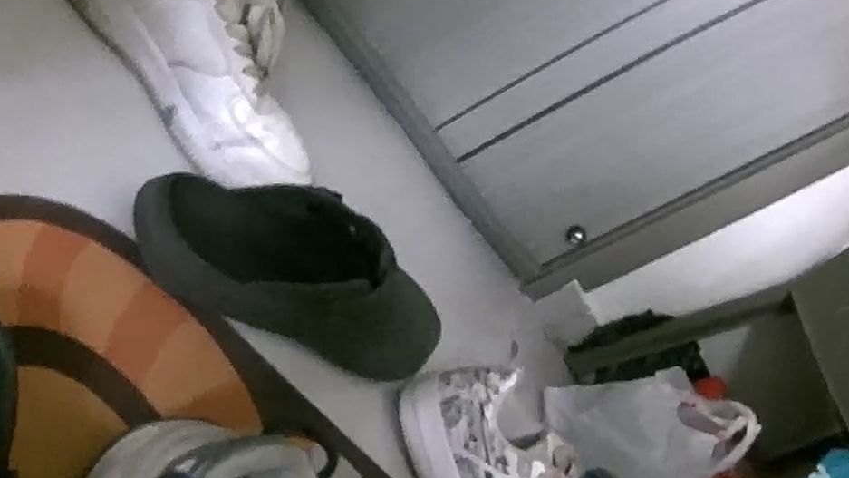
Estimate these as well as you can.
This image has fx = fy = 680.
Input: Suppose two grippers wait at opposite side edges of the image. Which one, right or left, has the shorter reach to the black shoe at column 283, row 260?
(A) right (B) left
Output: B
Input: Someone directly behind the camera, looking where it looks, wants to face the black shoe. Should they turn left or right?
(A) left (B) right
Output: A
